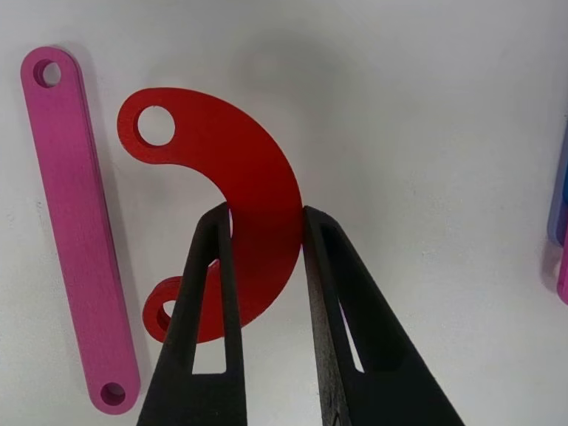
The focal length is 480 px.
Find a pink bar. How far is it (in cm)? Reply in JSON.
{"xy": [80, 231], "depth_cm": 16.4}
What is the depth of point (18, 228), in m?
0.171
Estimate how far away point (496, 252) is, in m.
0.169
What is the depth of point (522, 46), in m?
0.158
